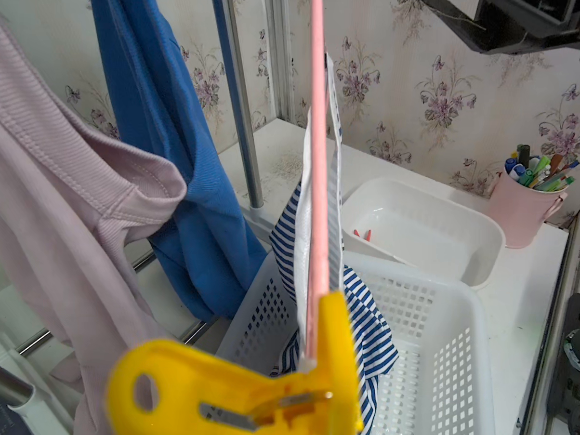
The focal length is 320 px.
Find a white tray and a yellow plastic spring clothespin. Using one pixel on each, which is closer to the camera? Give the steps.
White tray: pixel (429, 233), depth ≈ 58.3 cm
Yellow plastic spring clothespin: pixel (304, 409), depth ≈ 7.1 cm
Comparison: 7.1 < 58.3
Closer: yellow plastic spring clothespin
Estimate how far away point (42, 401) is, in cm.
35.4
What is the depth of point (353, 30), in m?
0.694
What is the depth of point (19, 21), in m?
0.437
